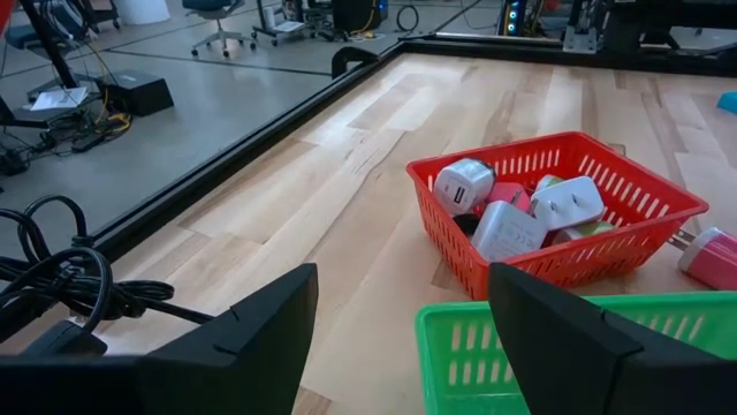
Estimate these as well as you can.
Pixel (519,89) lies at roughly 543 millimeters from the camera.
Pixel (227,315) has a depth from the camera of 71 millimeters.
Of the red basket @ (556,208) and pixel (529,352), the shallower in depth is pixel (529,352).
